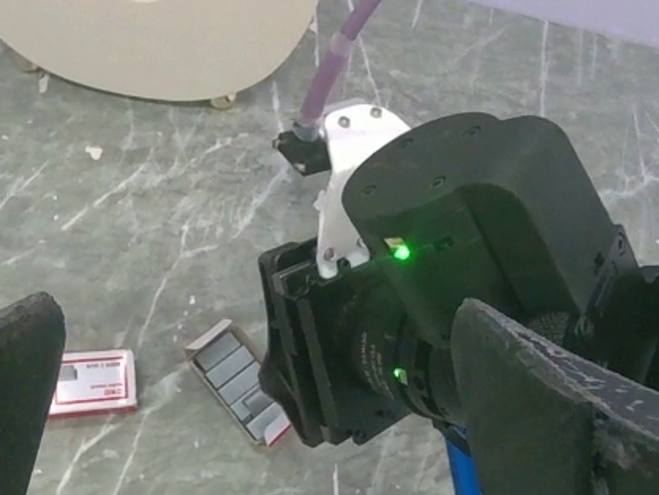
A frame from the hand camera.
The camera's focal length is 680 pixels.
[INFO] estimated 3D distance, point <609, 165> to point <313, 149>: 48.3 cm.
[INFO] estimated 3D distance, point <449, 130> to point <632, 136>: 56.7 cm.
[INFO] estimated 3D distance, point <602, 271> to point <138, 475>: 30.4 cm.
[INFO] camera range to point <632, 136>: 72.4 cm.
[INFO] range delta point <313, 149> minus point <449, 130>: 6.7 cm.
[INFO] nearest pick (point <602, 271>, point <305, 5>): Point <602, 271>.
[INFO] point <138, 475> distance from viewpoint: 40.6 cm.
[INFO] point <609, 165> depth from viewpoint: 68.9 cm.
